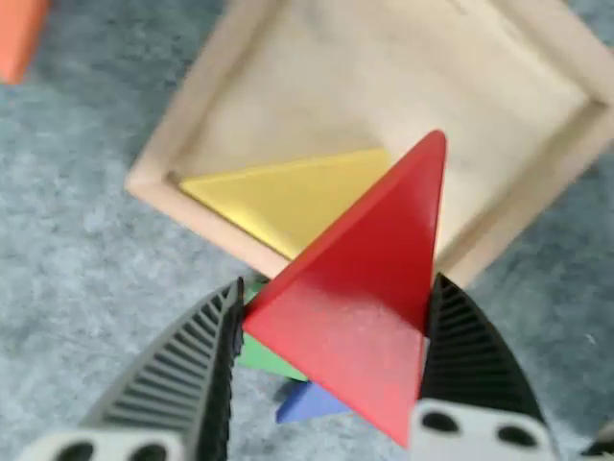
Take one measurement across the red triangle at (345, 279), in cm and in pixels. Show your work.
Real span ≈ 4.1 cm
Opposite edges: (281, 273), (429, 289)
Span in pixels = √((429 − 281)² + (289 − 273)²) = 149 px
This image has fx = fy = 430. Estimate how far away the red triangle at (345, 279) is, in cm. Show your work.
Depth = focal length × real span / span in pixels = 430 × 4.1 / 149 = 11.8 cm
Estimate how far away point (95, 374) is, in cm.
19.2
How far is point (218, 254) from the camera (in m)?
0.168
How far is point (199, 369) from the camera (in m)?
0.091
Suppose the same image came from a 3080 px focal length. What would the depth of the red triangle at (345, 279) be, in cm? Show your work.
Depth = focal length × real span / span in pixels = 3080 × 4.1 / 149 = 84.8 cm
